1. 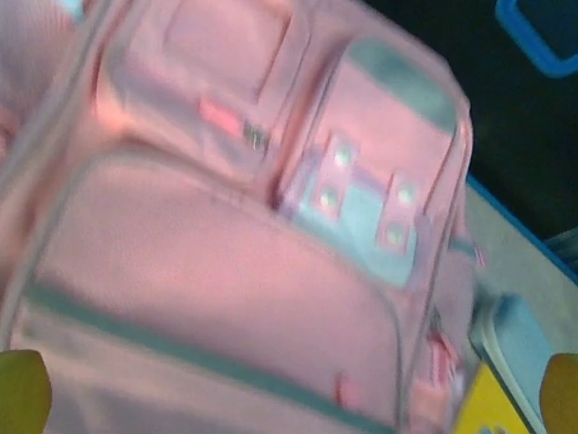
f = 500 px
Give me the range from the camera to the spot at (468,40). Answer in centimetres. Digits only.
53.9

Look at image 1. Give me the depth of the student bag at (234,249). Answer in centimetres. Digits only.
26.8

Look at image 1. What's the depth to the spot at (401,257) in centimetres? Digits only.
35.0

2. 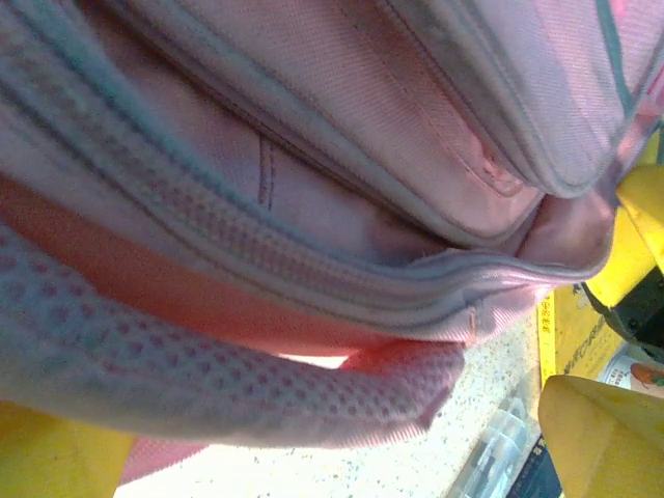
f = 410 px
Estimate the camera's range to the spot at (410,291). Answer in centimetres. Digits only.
10.1

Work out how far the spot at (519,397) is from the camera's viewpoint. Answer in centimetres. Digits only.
30.5

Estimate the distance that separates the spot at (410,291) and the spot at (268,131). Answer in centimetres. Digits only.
5.1

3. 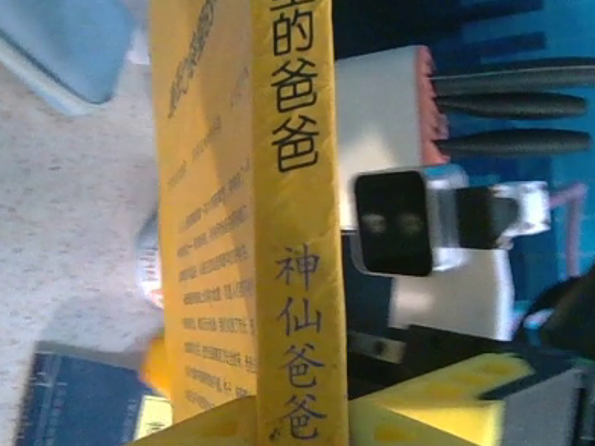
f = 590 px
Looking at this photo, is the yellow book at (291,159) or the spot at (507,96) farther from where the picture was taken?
spot at (507,96)

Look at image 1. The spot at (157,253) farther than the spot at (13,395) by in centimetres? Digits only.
15.3

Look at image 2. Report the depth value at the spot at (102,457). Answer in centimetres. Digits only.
8.0

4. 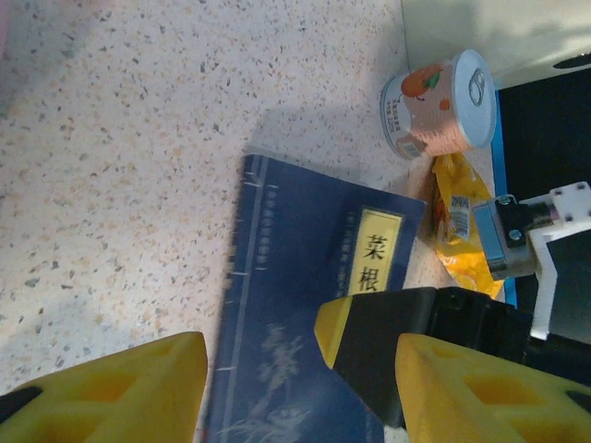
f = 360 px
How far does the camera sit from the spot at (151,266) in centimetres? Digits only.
16.9

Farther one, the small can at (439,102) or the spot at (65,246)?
small can at (439,102)

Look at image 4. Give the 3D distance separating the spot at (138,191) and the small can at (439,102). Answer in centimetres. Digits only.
21.4

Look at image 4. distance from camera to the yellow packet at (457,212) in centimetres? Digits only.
29.2

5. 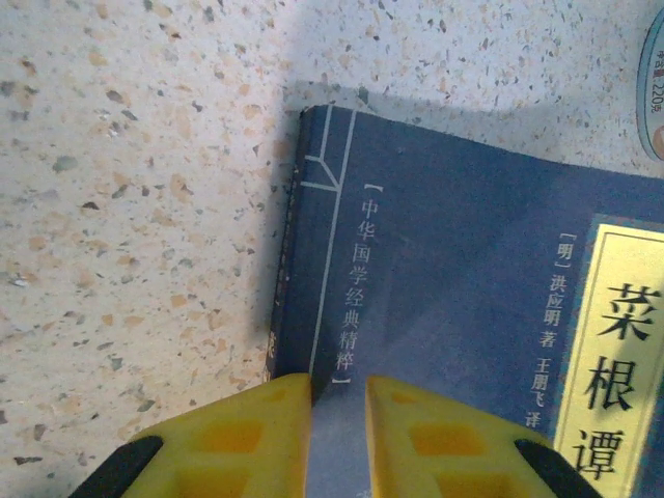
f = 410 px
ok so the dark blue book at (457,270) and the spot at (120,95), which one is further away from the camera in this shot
dark blue book at (457,270)

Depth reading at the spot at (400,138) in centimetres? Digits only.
9.3

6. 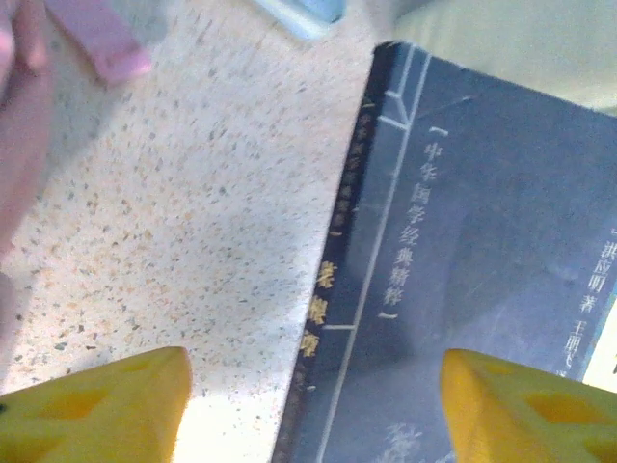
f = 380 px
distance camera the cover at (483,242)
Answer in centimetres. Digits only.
9.5

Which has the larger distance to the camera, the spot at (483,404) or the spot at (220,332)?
spot at (220,332)

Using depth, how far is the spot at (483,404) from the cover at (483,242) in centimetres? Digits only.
4.0

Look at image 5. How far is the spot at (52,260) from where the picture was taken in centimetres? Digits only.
7.1

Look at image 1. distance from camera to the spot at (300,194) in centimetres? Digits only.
31.3

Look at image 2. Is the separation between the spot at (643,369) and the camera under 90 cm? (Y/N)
Y.

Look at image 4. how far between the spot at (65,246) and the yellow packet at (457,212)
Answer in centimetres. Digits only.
27.0

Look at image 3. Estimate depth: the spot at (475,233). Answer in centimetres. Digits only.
22.1

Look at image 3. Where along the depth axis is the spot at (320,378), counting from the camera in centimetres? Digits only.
7.3

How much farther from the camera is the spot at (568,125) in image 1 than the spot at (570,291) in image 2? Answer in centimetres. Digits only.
31.8

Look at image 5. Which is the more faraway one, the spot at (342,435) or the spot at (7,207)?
spot at (342,435)

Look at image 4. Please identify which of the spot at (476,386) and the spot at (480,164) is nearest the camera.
spot at (476,386)

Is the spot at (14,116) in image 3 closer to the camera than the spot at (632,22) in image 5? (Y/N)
N.

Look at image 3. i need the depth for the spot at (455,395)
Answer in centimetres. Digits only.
14.2

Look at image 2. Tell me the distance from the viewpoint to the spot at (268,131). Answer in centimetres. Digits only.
8.7

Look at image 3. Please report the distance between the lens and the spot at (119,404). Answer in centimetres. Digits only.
37.4

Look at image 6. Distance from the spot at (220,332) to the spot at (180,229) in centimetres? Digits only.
6.5

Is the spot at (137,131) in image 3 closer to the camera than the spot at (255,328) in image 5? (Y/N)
N.

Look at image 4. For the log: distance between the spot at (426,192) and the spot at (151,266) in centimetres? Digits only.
26.0

